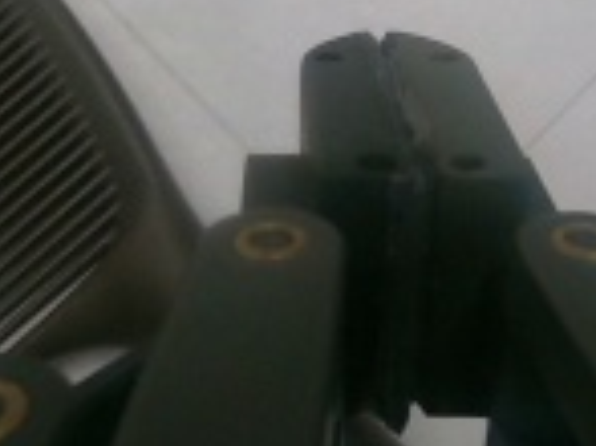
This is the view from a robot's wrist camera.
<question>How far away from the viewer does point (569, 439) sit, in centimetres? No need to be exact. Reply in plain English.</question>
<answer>Looking through the camera, point (569, 439) is about 7 centimetres away.</answer>
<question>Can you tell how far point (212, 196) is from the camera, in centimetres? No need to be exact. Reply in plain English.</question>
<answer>The camera is separated from point (212, 196) by 15 centimetres.</answer>
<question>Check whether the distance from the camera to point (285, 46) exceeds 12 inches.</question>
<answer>no</answer>
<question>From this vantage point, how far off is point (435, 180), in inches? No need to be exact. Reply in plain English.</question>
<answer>The camera sees point (435, 180) at a depth of 3 inches.</answer>
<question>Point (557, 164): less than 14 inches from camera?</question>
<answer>yes</answer>
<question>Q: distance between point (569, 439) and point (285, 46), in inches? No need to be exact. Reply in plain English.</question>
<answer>As the crow flies, point (569, 439) to point (285, 46) is 4 inches.</answer>
